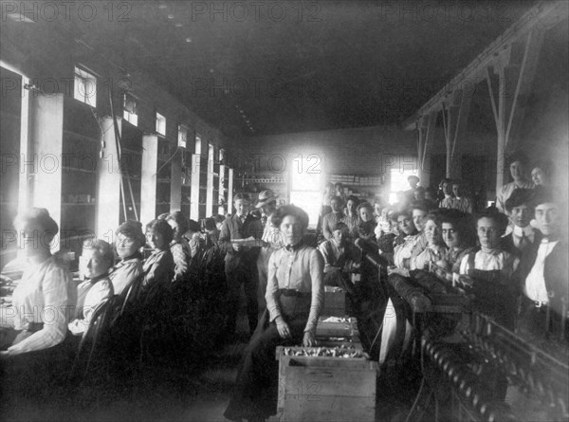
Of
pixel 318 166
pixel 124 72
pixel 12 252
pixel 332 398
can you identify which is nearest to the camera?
pixel 332 398

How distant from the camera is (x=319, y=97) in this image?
9.49 m

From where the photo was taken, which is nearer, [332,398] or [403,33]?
[332,398]

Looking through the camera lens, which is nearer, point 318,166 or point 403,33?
point 403,33

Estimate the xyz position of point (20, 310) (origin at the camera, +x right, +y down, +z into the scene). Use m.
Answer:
(-1.48, 0.56, 2.70)

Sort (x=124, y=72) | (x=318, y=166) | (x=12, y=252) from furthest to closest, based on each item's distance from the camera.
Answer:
(x=318, y=166)
(x=124, y=72)
(x=12, y=252)

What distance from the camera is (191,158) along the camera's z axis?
8.62 m

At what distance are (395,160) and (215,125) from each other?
5232mm

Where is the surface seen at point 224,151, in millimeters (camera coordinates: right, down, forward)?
(-1784, -1770, 14273)

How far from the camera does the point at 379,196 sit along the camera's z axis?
11711 millimetres

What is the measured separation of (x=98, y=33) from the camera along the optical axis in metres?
5.29

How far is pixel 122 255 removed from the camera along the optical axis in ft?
10.8

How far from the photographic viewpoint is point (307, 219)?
336cm

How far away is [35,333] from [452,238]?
270 centimetres

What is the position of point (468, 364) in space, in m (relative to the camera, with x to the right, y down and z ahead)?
(0.72, 0.61, 1.90)

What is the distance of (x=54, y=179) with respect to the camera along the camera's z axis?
429cm

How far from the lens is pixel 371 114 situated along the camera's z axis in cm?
1199

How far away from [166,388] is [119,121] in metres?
3.05

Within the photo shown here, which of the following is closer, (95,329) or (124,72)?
(95,329)

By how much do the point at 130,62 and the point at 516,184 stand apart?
4.95 m

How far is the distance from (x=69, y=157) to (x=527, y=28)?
507 centimetres

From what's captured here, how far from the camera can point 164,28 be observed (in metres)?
5.28

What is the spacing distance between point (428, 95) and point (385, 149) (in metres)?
3.95
